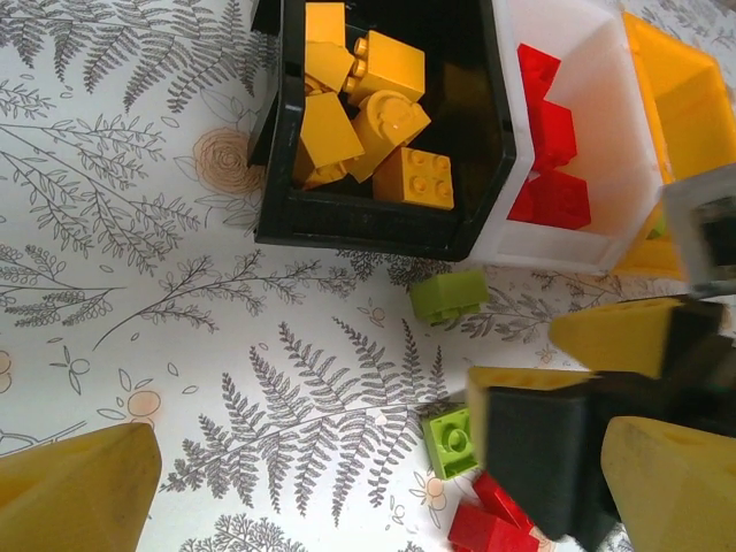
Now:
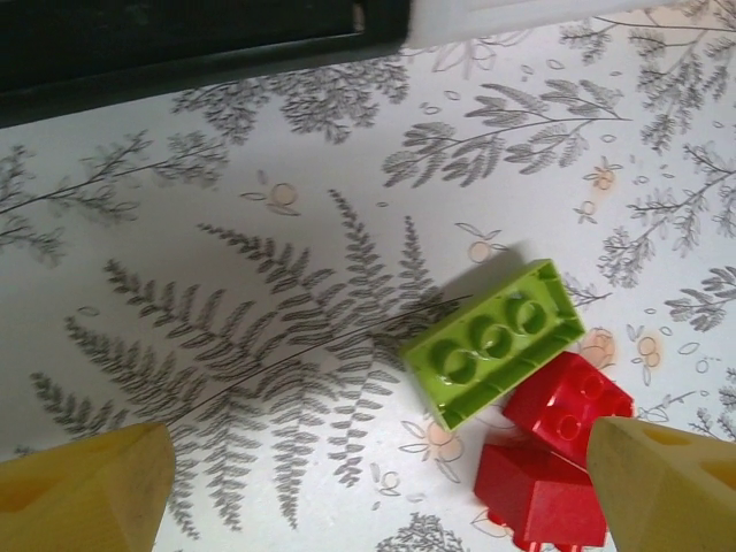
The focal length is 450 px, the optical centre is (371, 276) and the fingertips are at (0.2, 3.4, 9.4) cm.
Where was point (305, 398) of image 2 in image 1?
[362, 437]
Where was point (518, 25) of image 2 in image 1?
[514, 264]
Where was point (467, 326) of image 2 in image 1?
[464, 417]
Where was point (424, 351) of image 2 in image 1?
[439, 425]
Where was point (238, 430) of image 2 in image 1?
[321, 446]
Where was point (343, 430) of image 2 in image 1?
[379, 466]
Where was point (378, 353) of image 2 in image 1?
[409, 422]
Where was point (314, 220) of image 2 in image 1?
[390, 332]
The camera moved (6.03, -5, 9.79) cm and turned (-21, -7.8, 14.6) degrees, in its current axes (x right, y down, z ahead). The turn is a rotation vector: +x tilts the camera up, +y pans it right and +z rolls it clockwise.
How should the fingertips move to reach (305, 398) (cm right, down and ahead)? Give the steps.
Same point in image 1: (362, 437)
Lens distortion: small
Without the rotation = (362, 437) rotated by (21, 7.8, -14.6) degrees = (441, 257)
Parallax in y = 257 - 398 = -141 px
Pixels from centre = 257 - 276 = -19 px
Depth = (focal length · move down - pixels from centre · move ahead) / parallax = (450 · (-5) - (-19) · 9.79) / (-141) = (-2250 - (-186.01)) / (-141) = -2063.99 / (-141) = 14.6 cm
Right of the camera = (x - centre x) · depth / focal length = (305 - 371) · 14.6 / 450 = -2.1 cm
Down from the camera = (y - centre y) · depth / focal length = (398 - 276) · 14.6 / 450 = 4.0 cm
From the fingertips = (right, down, depth) - fingertips = (-2.1, 4.0, 14.6) - (0.2, 3.4, 9.4) = (-2.3, 0.6, 5.2) cm
Is that point where the fingertips would close? no
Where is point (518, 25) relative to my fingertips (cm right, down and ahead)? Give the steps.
Same point in image 1: (514, 264)
Lens distortion: small
Without the rotation = (514, 264) rotated by (21, 7.8, -14.6) degrees = (571, 33)
Parallax in x = 571 - 518 = 53 px
Pixels from centre = 571 - 371 = 200 px
Depth = (focal length · move right - pixels from centre · move ahead) / parallax = (450 · 6.03 - 200 · 9.79) / 53 = (2713.5 - 1958) / 53 = 755.5 / 53 = 14.3 cm
Right of the camera = (x - centre x) · depth / focal length = (518 - 371) · 14.3 / 450 = 4.7 cm
Down from the camera = (y - centre y) · depth / focal length = (25 - 276) · 14.3 / 450 = -8.0 cm
From the fingertips = (right, down, depth) - fingertips = (4.7, -8.0, 14.3) - (0.2, 3.4, 9.4) = (4.5, -11.4, 4.9) cm
Is that point where the fingertips would close? no
